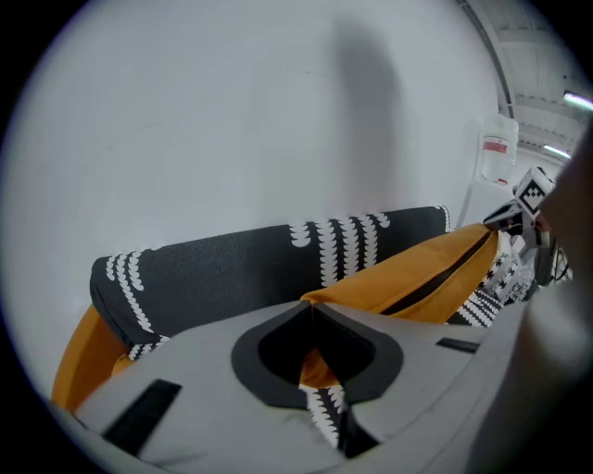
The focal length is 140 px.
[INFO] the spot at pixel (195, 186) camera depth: 260 millimetres
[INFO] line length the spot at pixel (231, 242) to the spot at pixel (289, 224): 148 millimetres
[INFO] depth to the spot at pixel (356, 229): 363 millimetres
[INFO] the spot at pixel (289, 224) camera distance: 352 millimetres
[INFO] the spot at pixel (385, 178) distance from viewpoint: 386 millimetres
